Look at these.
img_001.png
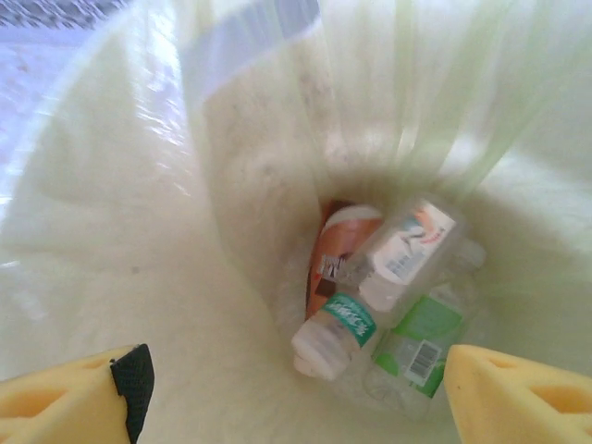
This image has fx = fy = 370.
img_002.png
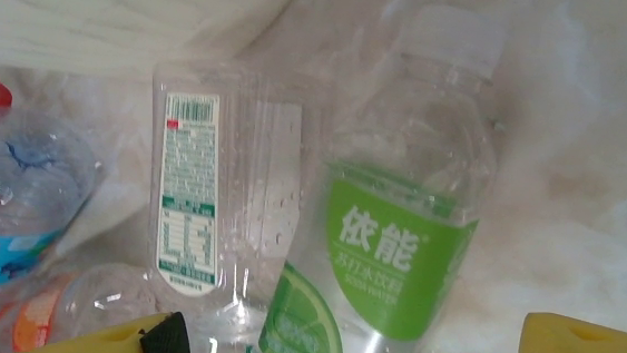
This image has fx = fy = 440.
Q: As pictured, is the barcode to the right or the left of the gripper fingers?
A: Left
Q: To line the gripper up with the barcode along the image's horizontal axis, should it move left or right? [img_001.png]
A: Right
